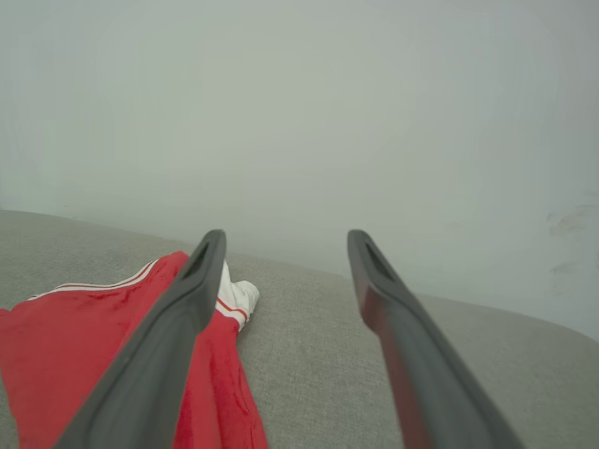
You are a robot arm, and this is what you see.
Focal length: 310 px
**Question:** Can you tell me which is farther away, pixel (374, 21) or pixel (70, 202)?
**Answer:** pixel (70, 202)

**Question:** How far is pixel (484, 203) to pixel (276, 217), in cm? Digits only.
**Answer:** 39.3

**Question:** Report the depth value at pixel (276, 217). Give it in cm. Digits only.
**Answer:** 64.3

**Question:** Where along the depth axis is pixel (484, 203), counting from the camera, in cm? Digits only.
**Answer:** 56.5

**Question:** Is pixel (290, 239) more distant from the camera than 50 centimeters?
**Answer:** yes

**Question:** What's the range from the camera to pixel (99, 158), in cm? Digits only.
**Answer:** 67.8

